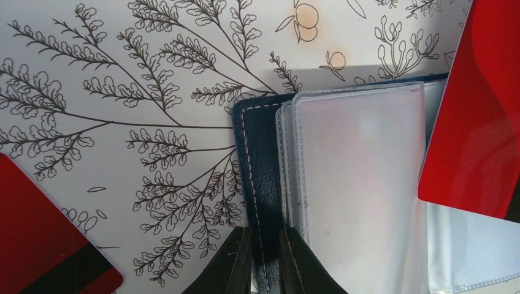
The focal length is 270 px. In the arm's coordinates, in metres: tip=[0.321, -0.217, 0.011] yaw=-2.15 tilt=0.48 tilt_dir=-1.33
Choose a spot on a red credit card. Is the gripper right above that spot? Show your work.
Red credit card: pixel (53, 263)
Going straight down, the gripper lands at: (265, 241)
Offset right in the image ≈ -0.066 m
Offset up in the image ≈ 0.001 m
Image right, in the arm's axes = (cos(yaw), sin(yaw)) = (cos(-2.15), sin(-2.15)) = (-0.547, -0.837)
Image up, in the arm's axes = (-sin(yaw), cos(yaw)) = (0.837, -0.547)
Move = offset right * image right + offset up * image up = -0.066 * (-0.547, -0.837) + 0.001 * (0.837, -0.547) = (0.037, 0.055) m
Goal = tip + move = (0.321, -0.217) + (0.037, 0.055) = (0.358, -0.162) m
Distance to move = sqrt(0.037^2 + 0.055^2) = 0.066 m
Lined up (within 0.02 m)? 0.066 >= 0.02, so no
